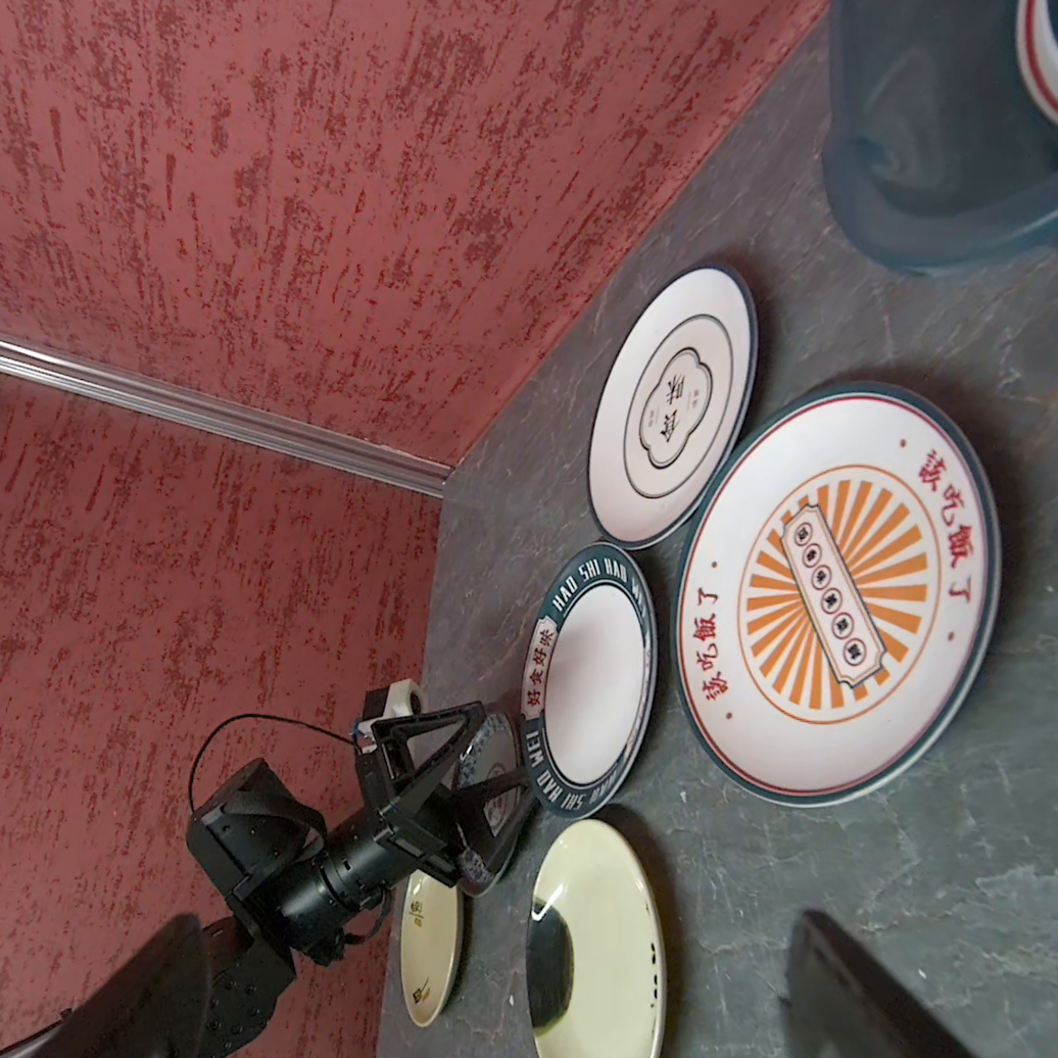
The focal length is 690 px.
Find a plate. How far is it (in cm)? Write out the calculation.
Pixel: (827, 674)
Opposite edges: (810, 804), (867, 384)
Apparent size = sqrt((867 - 810)^2 + (804 - 384)^2) = 424 px
Physical size: about 17.6 cm
Distance = focal length * physical size / apparent size = 690 * 17.6 / 424 = 28.6 cm
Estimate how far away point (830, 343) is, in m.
0.359
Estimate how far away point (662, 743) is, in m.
0.420
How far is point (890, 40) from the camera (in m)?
0.266
